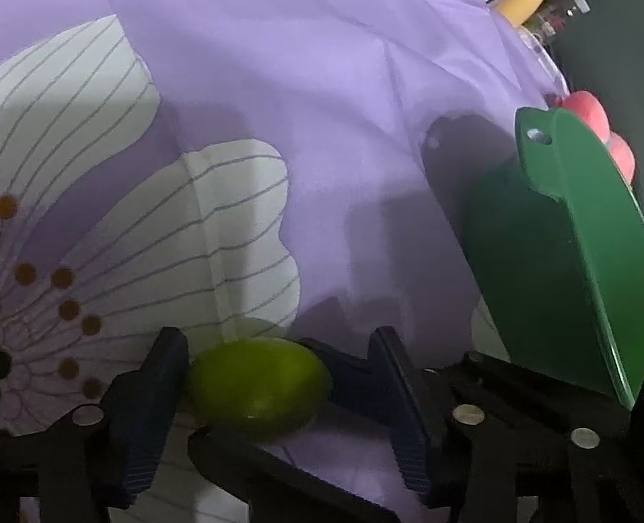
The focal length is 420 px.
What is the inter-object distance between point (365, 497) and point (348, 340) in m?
0.063

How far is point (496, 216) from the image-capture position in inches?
7.83

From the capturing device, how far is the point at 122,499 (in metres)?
0.062

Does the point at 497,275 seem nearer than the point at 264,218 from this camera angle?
No

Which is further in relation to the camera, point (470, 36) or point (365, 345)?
point (470, 36)

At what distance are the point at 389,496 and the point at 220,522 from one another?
6.7 cm

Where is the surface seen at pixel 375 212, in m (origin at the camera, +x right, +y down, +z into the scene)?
(0.020, -0.018, 0.154)

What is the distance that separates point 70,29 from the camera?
0.374ft

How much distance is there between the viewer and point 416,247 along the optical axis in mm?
160

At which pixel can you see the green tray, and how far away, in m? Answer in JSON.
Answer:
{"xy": [573, 265], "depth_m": 0.147}

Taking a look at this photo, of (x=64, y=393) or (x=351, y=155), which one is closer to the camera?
(x=64, y=393)

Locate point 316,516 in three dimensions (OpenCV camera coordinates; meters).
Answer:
(0.000, 0.055, 0.077)

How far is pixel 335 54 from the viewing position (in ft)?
0.668

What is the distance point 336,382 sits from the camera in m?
0.129

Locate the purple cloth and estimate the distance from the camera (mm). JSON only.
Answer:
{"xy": [216, 35], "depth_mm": 168}

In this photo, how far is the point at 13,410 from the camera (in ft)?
0.274

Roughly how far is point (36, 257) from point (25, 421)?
4.7 centimetres

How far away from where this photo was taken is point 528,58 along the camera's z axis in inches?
21.81

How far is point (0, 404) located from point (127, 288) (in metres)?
0.050
